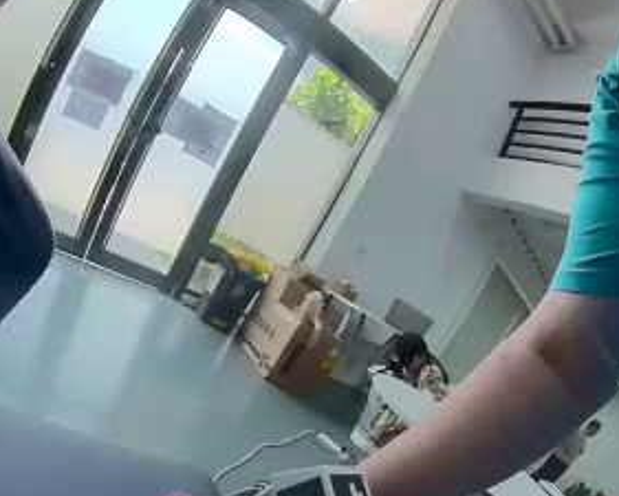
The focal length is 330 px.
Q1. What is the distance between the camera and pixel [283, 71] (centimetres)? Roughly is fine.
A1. ~275 centimetres

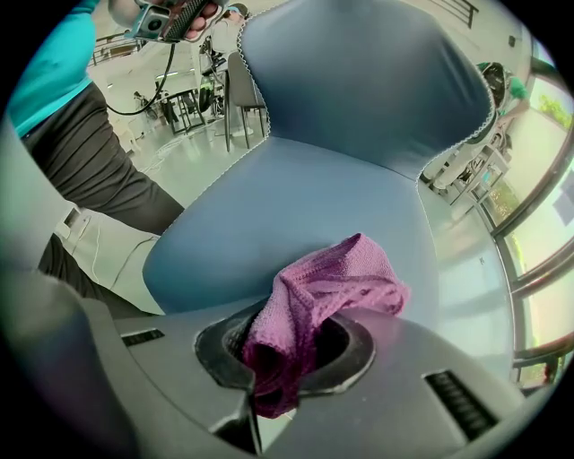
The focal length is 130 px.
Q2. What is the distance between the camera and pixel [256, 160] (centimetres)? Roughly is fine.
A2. ~24 centimetres

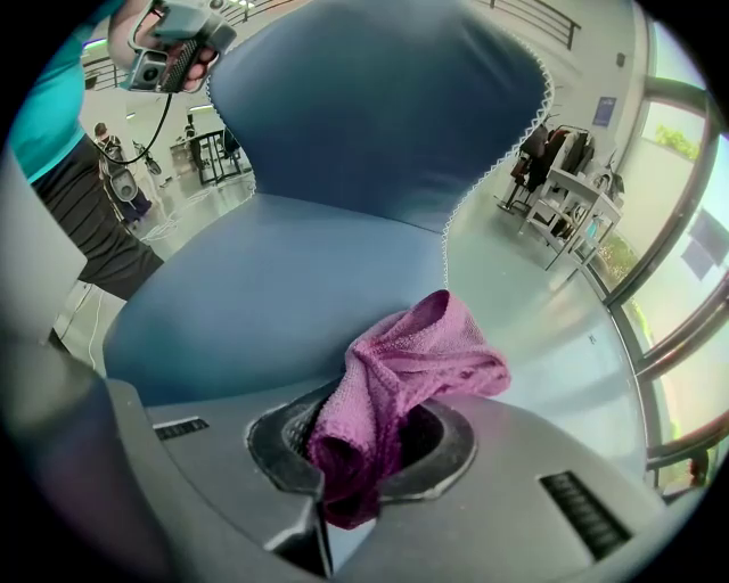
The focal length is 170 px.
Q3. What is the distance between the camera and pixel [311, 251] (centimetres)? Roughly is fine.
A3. ~20 centimetres

